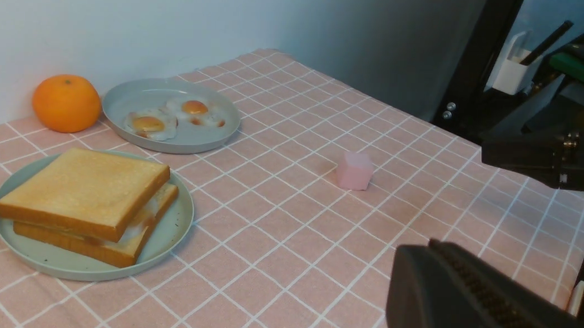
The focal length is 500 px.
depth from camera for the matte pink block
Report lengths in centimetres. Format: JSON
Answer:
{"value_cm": 66.2}
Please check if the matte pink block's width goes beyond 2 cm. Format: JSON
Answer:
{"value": true}
